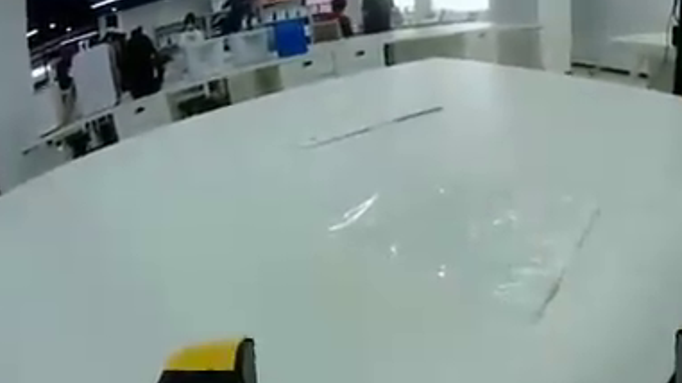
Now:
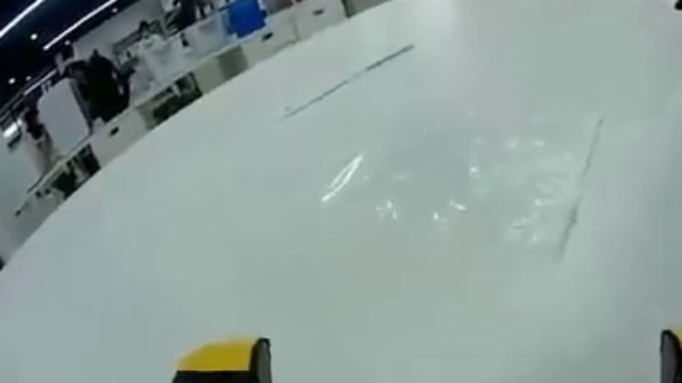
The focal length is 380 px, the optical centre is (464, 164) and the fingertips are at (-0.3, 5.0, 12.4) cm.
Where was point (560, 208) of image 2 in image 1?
[547, 280]
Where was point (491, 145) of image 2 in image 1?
[494, 212]
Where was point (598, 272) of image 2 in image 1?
[569, 341]
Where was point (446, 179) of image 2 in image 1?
[447, 235]
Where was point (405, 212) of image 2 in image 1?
[404, 256]
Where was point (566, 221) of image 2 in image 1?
[549, 291]
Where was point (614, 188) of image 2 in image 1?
[599, 271]
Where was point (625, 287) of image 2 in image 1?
[591, 358]
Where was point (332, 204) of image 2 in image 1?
[336, 236]
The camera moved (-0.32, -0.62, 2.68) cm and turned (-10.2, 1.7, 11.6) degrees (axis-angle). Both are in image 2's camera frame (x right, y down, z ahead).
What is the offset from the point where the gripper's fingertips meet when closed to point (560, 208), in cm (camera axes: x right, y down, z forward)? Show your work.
Same point in image 1: (547, 280)
Lens distortion: too large to triangulate
Depth ~ 27.2 cm
Right of the camera ~ 7.1 cm
Down from the camera ~ 3.3 cm
Offset = (right, down, depth) - fingertips = (7.1, 3.3, 27.2) - (-0.3, 5.0, 12.4) = (7.4, -1.7, 14.8) cm
Is that point where the fingertips would close? no
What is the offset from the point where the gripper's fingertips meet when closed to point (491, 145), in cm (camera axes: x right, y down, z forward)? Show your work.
Same point in image 1: (494, 212)
Lens distortion: small
Without the rotation = (494, 212) rotated by (10.2, -1.7, -11.6) degrees = (485, 139)
Disparity in x = 485 - 491 = -6 px, too small to triangulate
Depth ~ 36.1 cm
Right of the camera = (x - centre x) * depth / focal length = (491 - 464) * 36.1 / 380 = 2.6 cm
Down from the camera = (y - centre y) * depth / focal length = (145 - 164) * 36.1 / 380 = -1.8 cm
Offset = (right, down, depth) - fingertips = (2.6, -1.8, 36.1) - (-0.3, 5.0, 12.4) = (2.9, -6.8, 23.7) cm
Is that point where the fingertips would close? no
